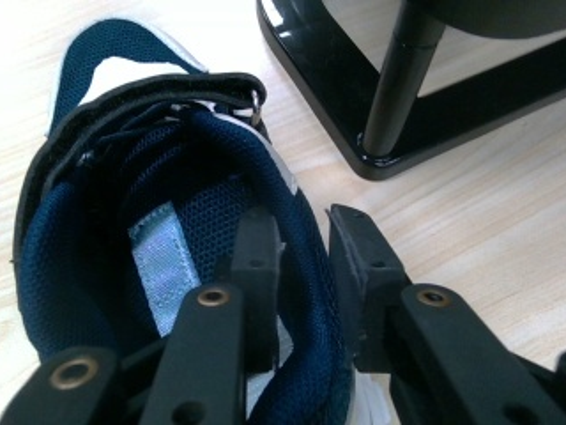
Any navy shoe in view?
yes

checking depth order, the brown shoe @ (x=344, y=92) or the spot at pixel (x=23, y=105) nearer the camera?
I can't tell, because I don't see any brown shoe.

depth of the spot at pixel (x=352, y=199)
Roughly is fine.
Somewhere near 0.19 m.

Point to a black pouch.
I don't see any black pouch in this image.

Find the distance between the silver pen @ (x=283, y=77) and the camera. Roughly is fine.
This image doesn't seem to have a silver pen in it.

